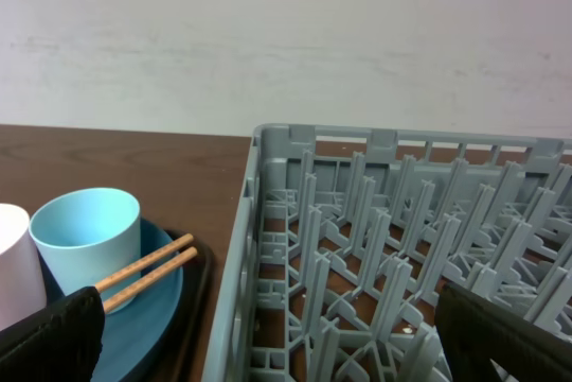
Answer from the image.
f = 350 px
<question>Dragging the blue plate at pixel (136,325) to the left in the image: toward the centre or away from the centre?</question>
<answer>away from the centre</answer>
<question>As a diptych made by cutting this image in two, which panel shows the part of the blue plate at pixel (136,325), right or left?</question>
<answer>left</answer>
